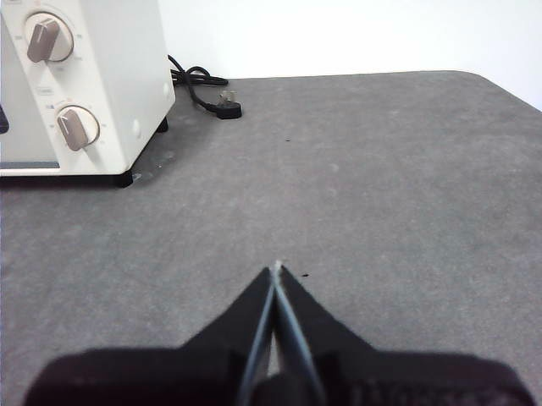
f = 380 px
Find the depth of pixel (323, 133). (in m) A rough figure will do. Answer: around 0.51 m
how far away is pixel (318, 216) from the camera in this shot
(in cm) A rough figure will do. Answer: around 35 cm
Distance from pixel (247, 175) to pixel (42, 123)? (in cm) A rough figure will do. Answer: around 20 cm
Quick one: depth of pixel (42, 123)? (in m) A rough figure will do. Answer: around 0.34 m
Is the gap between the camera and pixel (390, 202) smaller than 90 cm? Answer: yes
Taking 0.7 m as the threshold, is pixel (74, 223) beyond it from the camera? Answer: no
